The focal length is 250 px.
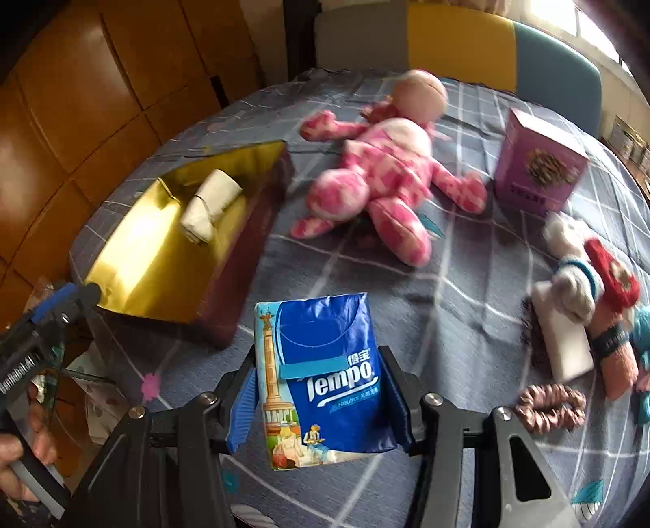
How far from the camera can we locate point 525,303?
0.586ft

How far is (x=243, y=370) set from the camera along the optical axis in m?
0.09

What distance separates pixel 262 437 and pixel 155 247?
1.041 ft

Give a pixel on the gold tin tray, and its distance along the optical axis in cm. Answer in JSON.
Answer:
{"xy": [133, 260], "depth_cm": 32.4}

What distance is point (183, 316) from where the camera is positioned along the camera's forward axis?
23.8 cm

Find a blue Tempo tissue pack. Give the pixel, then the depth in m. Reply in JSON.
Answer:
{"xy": [320, 373], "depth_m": 0.093}

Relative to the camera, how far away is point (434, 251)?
0.22 metres

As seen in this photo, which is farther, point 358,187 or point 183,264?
point 183,264

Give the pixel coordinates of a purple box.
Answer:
[536, 162]

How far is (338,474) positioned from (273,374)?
0.365 ft

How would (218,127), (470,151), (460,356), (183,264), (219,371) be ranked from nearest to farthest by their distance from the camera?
(460,356) → (219,371) → (183,264) → (470,151) → (218,127)

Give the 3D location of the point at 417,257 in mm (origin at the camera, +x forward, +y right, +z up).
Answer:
(192, 80, 22)

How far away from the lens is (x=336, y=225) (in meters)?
0.27

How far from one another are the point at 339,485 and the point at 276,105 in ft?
2.73

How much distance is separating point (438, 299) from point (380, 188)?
11.1 cm

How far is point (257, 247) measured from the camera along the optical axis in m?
0.24

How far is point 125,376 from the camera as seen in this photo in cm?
20.8

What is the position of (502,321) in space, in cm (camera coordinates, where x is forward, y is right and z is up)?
(17.4, 16.1, -3.3)

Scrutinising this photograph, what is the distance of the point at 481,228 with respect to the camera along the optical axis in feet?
0.74

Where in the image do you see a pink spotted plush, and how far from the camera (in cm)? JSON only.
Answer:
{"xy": [382, 179], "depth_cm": 20.4}

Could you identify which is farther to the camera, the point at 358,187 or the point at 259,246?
the point at 259,246
